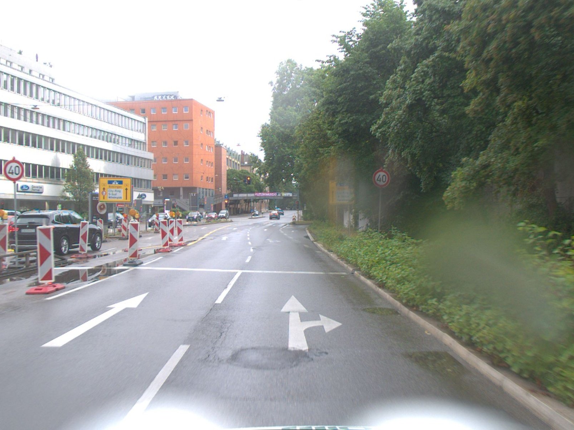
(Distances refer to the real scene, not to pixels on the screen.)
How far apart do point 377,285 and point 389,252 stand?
0.76 m

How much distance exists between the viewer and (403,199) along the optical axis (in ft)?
78.1

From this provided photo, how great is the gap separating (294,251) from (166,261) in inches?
364

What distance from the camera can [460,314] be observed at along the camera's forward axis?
6.88 meters

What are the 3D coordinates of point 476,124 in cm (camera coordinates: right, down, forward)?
(467, -212, 1419)

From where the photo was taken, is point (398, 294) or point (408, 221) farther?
point (408, 221)

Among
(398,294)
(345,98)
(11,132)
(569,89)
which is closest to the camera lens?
(569,89)

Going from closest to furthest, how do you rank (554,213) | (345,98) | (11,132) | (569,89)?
(569,89)
(554,213)
(345,98)
(11,132)

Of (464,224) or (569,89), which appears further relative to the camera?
(464,224)

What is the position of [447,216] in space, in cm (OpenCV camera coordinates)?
(737, 6, 2641)

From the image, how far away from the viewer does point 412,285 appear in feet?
31.0

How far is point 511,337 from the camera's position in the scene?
17.9 ft

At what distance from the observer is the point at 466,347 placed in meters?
6.73

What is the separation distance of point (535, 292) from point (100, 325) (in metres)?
5.59

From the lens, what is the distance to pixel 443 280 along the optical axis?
8.98 m

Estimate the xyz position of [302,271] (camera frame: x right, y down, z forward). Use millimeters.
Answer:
(453, 1575, 16914)

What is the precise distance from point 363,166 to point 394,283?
1499cm

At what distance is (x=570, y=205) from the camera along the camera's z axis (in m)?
16.9

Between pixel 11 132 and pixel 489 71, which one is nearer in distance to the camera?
pixel 489 71

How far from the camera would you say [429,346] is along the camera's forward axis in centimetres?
879

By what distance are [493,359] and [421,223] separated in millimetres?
20061

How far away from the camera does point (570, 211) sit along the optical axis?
16623 millimetres

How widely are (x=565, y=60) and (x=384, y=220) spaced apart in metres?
23.0
